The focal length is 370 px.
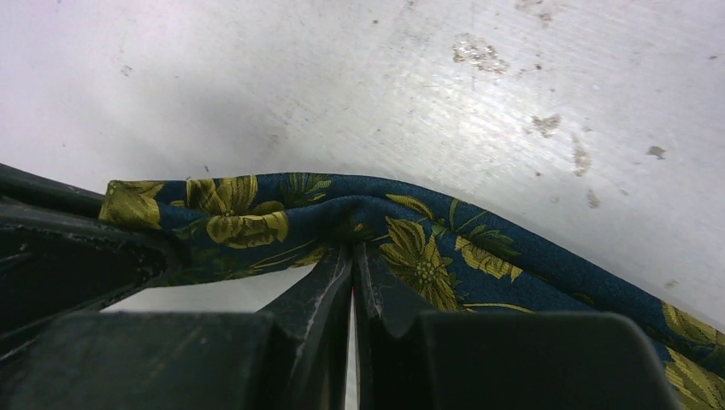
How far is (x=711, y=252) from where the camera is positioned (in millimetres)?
109

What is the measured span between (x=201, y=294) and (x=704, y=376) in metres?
0.203

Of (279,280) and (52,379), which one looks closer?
(52,379)

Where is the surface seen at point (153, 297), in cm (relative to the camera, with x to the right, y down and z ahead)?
(-11.7, 5.3, 20.9)

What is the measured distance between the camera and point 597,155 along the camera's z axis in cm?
12.0

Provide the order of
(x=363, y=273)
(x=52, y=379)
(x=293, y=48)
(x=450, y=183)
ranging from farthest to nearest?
(x=293, y=48) > (x=450, y=183) > (x=363, y=273) > (x=52, y=379)

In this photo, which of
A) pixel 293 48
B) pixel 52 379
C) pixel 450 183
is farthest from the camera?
pixel 293 48

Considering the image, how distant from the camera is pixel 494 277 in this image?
12.5 centimetres

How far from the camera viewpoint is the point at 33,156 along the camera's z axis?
0.258 m

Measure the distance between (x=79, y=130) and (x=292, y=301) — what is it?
23.3cm

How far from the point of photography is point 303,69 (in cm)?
16.6

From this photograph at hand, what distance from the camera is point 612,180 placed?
0.119 metres

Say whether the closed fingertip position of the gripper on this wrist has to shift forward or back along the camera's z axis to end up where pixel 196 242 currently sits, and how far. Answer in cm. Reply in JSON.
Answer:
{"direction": "back", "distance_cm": 2.9}

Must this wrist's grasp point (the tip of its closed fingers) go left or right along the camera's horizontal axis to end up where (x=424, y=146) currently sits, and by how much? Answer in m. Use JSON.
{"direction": "right", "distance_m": 0.028}

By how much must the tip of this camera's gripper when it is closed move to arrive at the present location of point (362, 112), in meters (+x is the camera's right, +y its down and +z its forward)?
(0.004, -0.056, 0.005)

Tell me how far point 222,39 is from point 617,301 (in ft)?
0.656

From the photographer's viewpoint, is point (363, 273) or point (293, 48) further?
point (293, 48)

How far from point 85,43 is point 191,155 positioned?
4.69 inches

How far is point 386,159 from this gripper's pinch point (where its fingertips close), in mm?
39

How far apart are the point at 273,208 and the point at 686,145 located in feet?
0.445

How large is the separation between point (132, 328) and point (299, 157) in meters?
0.139

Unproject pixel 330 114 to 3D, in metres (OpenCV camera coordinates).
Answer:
(-0.013, -0.039, 0.161)

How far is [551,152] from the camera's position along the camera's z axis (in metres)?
0.126

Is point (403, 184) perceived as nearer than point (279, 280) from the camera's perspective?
Yes

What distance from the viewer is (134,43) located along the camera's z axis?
0.212m

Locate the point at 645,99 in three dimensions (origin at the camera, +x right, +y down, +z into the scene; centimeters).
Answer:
(8.9, -3.3, 11.5)

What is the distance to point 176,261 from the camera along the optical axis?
120mm
